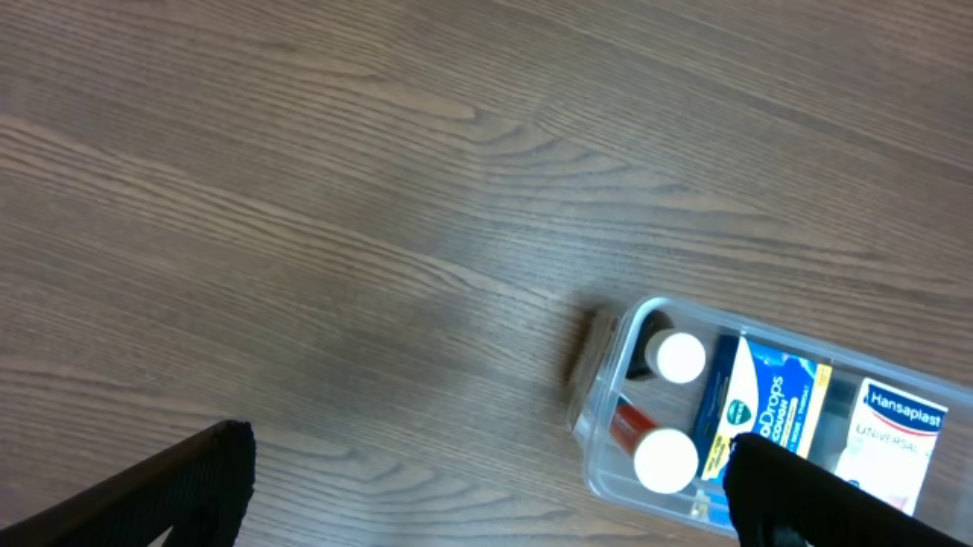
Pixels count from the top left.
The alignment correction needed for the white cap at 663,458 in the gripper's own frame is 0.093m to the right and 0.130m down.
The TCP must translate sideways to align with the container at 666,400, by 0.146m to the right.
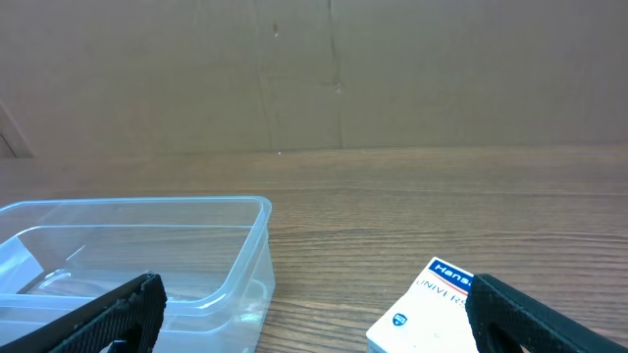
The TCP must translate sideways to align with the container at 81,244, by 0.276m to the left.
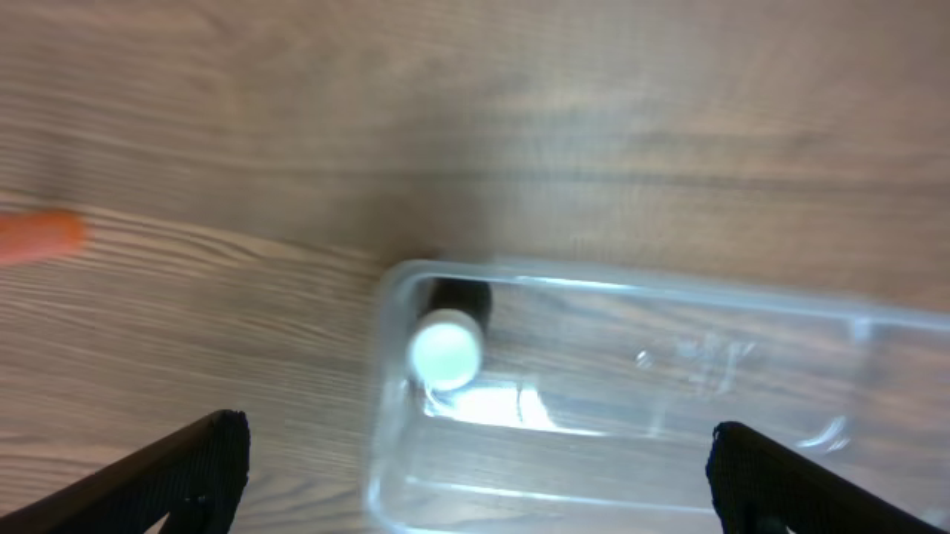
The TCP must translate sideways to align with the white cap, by 0.011m to the left.
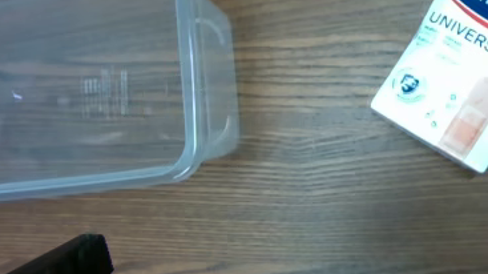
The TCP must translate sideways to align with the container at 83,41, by 0.189m to the left.
